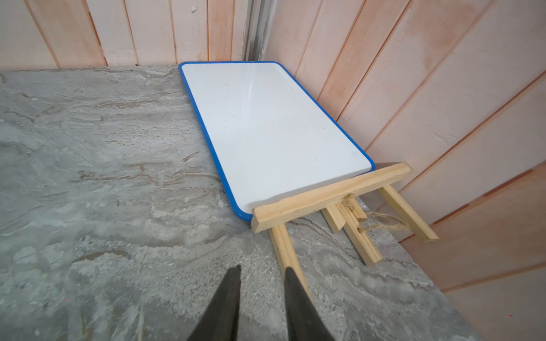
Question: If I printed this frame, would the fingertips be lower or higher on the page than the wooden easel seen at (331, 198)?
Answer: Lower

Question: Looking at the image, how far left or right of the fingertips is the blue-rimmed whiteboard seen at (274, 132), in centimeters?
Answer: Right by 1.5 cm

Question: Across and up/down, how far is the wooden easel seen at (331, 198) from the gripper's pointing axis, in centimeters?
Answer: Right by 7.0 cm and down by 2.6 cm

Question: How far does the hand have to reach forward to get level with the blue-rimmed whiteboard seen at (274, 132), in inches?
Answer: 8.1 in

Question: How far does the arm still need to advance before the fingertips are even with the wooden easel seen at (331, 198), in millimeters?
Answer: 102 mm

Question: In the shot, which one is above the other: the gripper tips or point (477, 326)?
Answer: The gripper tips

